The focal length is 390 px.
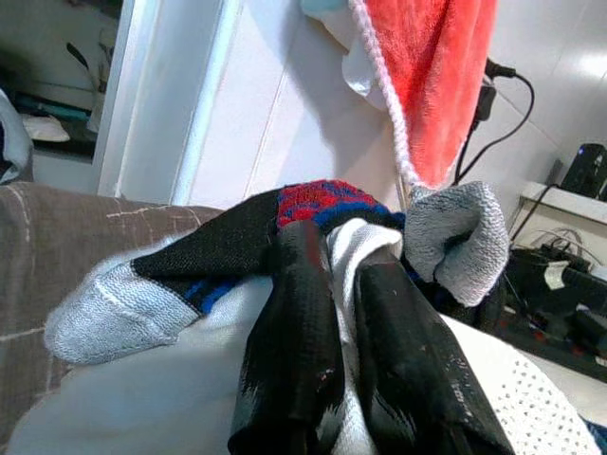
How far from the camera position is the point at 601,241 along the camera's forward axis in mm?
765

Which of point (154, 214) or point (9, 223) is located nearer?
point (9, 223)

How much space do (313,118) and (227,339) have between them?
0.288 m

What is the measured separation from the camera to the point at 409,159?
0.283m

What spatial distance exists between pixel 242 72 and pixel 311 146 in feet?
0.320

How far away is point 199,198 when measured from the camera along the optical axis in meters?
0.312

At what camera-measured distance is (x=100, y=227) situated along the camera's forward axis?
0.775 ft

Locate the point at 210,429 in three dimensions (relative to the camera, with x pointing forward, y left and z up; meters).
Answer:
(0.077, 0.019, -0.042)

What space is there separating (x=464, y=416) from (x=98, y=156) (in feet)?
1.323

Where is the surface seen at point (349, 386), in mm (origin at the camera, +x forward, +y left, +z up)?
(66, -8, -28)

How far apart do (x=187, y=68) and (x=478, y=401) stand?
1.015ft

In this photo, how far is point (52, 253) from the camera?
21.4 cm

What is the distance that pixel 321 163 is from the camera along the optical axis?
0.379 meters

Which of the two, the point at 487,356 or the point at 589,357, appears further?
the point at 589,357

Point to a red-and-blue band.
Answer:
[219,252]

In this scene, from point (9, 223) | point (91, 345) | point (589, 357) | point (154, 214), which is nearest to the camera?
point (91, 345)

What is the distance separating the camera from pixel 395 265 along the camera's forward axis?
0.080 m

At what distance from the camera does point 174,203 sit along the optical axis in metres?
0.305
